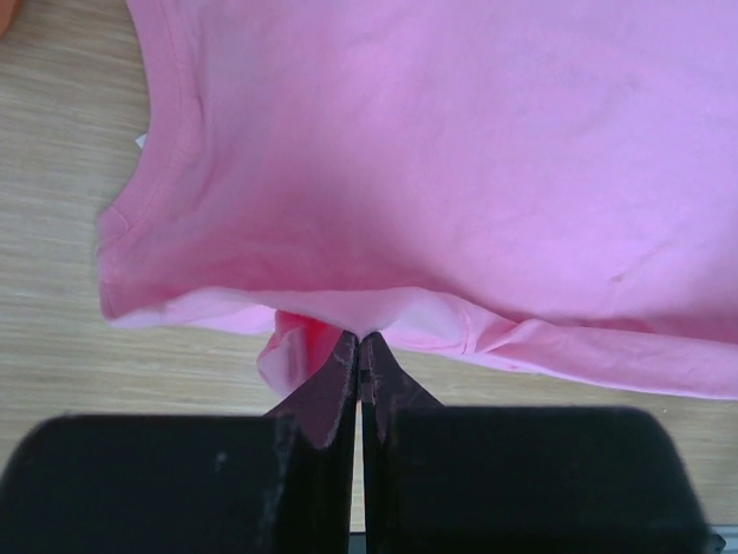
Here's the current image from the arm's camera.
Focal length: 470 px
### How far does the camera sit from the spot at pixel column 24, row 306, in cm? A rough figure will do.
Roughly 29 centimeters

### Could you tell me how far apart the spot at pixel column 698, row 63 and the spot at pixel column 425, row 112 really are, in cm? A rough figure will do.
Roughly 20 centimeters

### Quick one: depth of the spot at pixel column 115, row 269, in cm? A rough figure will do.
Roughly 29 centimeters

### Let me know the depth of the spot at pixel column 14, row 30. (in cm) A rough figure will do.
Roughly 24 centimeters

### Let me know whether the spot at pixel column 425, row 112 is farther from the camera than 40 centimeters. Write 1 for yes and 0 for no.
0

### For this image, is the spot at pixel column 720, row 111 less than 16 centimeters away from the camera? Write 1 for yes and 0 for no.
0

